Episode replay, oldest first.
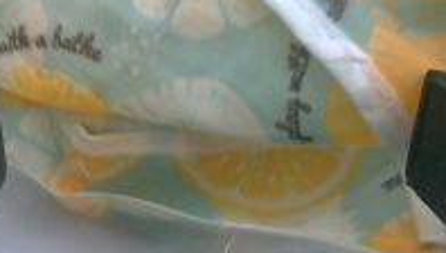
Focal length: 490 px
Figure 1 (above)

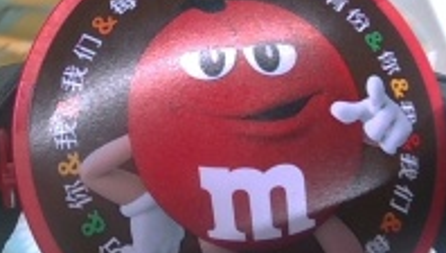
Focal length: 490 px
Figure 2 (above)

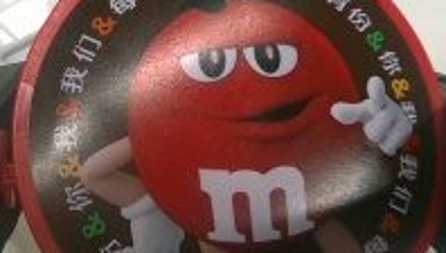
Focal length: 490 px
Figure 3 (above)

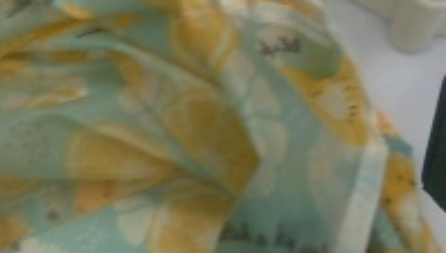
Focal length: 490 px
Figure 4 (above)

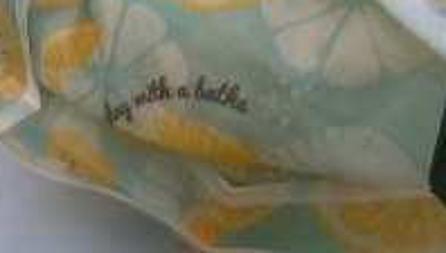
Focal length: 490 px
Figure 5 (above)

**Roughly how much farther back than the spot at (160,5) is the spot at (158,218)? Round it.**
Approximately 2 cm

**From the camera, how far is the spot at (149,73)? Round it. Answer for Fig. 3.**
Approximately 7 cm

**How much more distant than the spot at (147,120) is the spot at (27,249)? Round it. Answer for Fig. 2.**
Approximately 12 cm

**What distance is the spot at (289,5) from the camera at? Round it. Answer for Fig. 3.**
Approximately 8 cm

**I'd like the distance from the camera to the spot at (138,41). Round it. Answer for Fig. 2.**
Approximately 8 cm

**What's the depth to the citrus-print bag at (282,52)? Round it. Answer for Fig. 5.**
Approximately 11 cm

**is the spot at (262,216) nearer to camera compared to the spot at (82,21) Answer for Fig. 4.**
Yes

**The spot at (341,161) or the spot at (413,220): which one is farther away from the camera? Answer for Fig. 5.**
The spot at (413,220)

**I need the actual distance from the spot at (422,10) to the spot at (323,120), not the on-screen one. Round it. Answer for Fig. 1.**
Approximately 9 cm

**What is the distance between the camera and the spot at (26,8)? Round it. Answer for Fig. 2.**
Approximately 19 cm

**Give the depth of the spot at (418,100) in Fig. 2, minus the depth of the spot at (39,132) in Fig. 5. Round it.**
-7 cm

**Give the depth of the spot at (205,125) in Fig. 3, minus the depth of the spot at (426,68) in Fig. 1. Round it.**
-3 cm

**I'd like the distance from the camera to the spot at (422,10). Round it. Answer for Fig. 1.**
Approximately 18 cm

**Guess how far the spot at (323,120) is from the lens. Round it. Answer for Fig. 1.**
Approximately 11 cm

